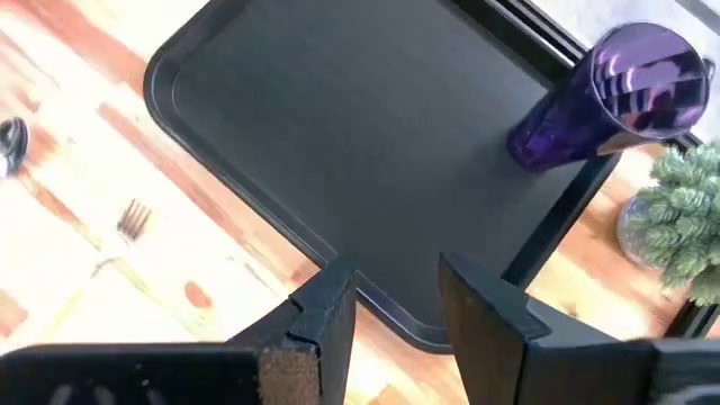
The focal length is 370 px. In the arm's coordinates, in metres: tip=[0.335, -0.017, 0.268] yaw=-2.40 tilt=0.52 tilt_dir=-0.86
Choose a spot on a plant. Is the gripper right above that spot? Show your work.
Plant: at (678, 223)
Where the gripper would land: (373, 263)
Offset right in the picture ≈ 0.260 m
Offset up in the picture ≈ 0.034 m
Picture right, in the arm's axes = (cos(yaw), sin(yaw)) = (cos(-2.40), sin(-2.40)) = (-0.737, -0.675)
Picture up, in the arm's axes = (-sin(yaw), cos(yaw)) = (0.675, -0.737)
Move = offset right * picture right + offset up * picture up = 0.260 * (-0.737, -0.675) + 0.034 * (0.675, -0.737) = (-0.169, -0.201) m
New position = tip + move = (0.335, -0.017) + (-0.169, -0.201) = (0.166, -0.218) m
Length of the move = sqrt((-0.169)^2 + (-0.201)^2) = 0.263 m
Lined up (within 0.02 m)? 0.263 >= 0.02, so no
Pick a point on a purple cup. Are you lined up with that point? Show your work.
Purple cup: at (628, 101)
Where the gripper would land: (373, 263)
Offset right in the picture ≈ 0.221 m
Offset up in the picture ≈ 0.141 m
Picture right, in the arm's axes = (cos(yaw), sin(yaw)) = (cos(-2.40), sin(-2.40)) = (-0.737, -0.675)
Picture up, in the arm's axes = (-sin(yaw), cos(yaw)) = (0.675, -0.737)
Move = offset right * picture right + offset up * picture up = 0.221 * (-0.737, -0.675) + 0.141 * (0.675, -0.737) = (-0.068, -0.253) m
New position = tip + move = (0.335, -0.017) + (-0.068, -0.253) = (0.267, -0.270) m
Length of the move = sqrt((-0.068)^2 + (-0.253)^2) = 0.262 m
Lined up (within 0.02 m)? 0.262 >= 0.02, so no
